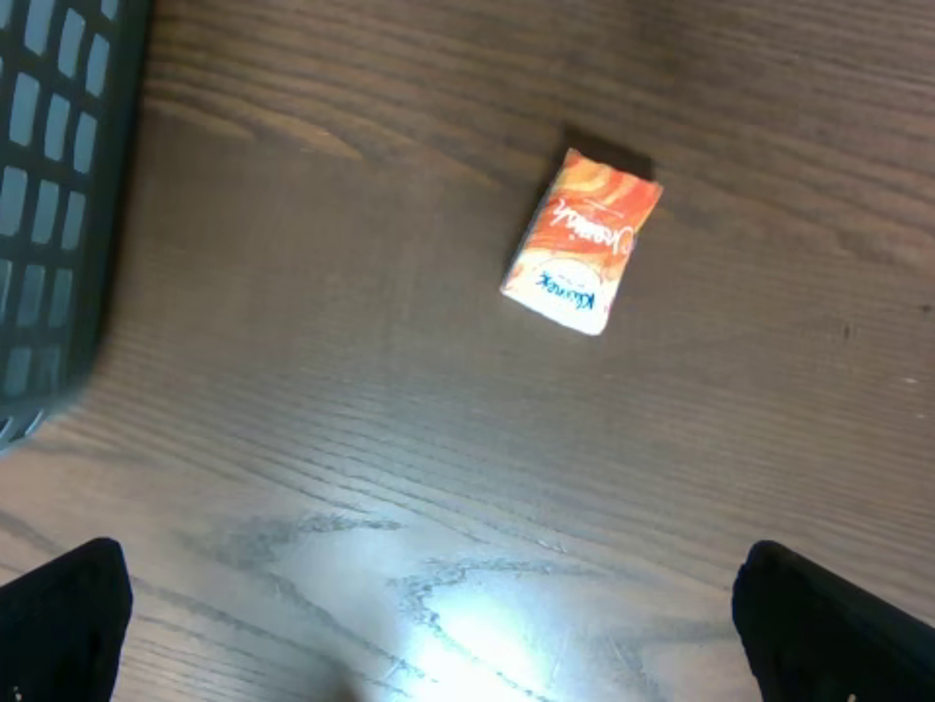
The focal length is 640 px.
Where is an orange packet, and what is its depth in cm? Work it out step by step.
Position in the image: (581, 240)
Opposite edges: (549, 317), (612, 166)
Size in pixels = sqrt((612 - 549)^2 + (317 - 166)^2) = 164 px
Actual size: about 7.4 cm
Depth = focal length * actual size / size in pixels = 640 * 7.4 / 164 = 28.9 cm
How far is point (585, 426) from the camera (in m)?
0.32
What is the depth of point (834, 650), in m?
0.07
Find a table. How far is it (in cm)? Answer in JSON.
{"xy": [776, 429], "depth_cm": 31.2}
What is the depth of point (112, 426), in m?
0.35
